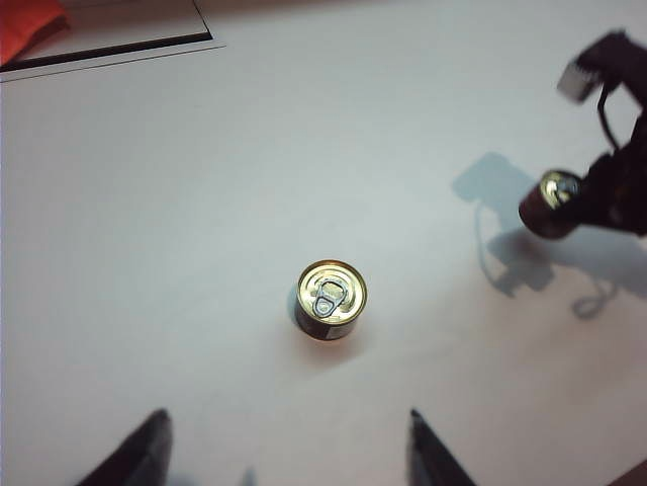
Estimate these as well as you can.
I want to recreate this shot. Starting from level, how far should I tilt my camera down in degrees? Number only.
58

